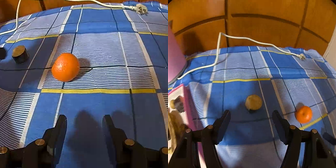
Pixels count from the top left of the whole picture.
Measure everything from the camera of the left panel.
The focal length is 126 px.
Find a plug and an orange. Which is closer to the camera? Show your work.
Plug: at (141, 9), depth ≈ 29.8 cm
Orange: at (66, 67), depth ≈ 16.1 cm
Depths: 16.1 < 29.8
Closer: orange
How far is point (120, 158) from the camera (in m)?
0.065
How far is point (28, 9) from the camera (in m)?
0.430
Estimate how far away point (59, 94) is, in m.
0.171
